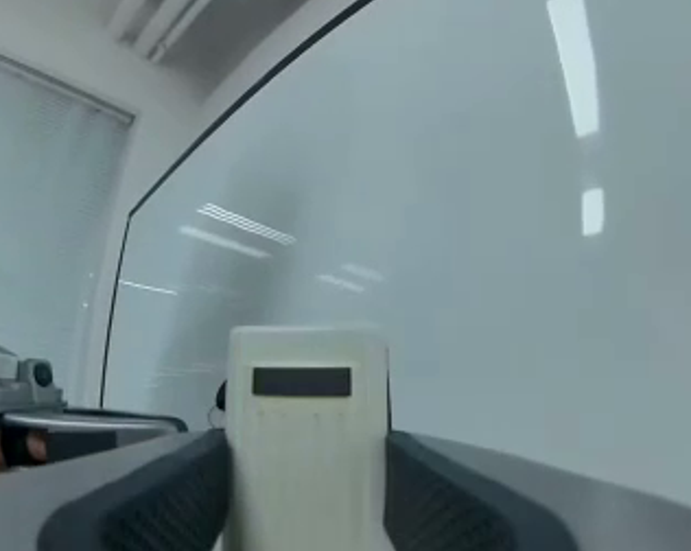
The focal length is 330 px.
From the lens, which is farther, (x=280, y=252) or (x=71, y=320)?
(x=71, y=320)

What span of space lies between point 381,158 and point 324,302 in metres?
0.142

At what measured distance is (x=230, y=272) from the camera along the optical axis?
1.324 feet

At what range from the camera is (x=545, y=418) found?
0.565ft

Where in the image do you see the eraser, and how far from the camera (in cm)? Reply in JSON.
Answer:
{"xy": [307, 490], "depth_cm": 10.1}

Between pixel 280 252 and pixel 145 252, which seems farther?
pixel 145 252

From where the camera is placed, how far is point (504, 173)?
0.221m

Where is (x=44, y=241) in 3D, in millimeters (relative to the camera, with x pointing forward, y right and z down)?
(897, -1069, -121)

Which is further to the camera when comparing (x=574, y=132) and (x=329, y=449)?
(x=574, y=132)

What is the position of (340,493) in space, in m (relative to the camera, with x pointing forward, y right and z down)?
(0.102, 0.000, 0.074)

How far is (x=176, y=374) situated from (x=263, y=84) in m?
0.480

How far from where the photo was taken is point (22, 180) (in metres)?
0.852

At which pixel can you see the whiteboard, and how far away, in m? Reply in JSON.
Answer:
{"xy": [519, 217], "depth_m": 0.209}

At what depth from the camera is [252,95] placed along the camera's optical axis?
0.496 meters

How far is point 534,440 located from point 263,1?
205.8 centimetres

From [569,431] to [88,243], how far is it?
1.400m

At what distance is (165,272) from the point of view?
54.9cm

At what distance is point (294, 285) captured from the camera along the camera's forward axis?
1.065ft

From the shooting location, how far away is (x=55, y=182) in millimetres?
949
